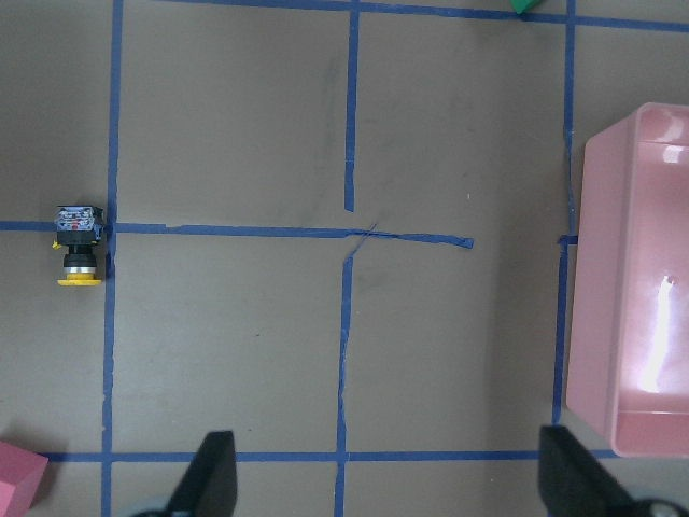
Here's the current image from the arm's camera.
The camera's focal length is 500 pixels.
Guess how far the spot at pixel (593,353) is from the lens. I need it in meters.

approximately 0.494 meters

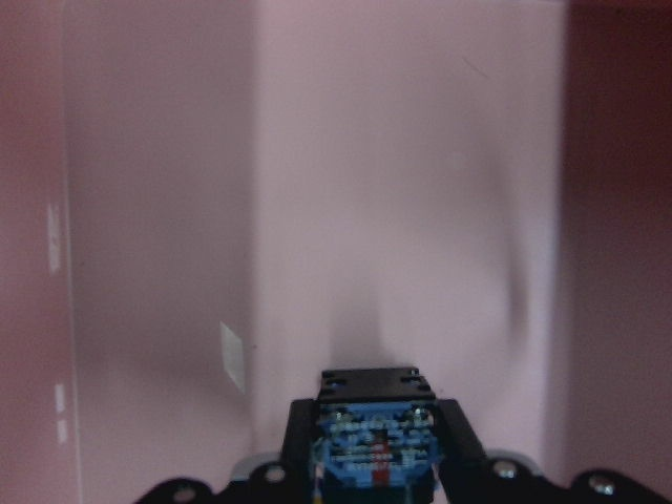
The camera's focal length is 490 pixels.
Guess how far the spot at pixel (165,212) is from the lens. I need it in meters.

approximately 0.152 meters

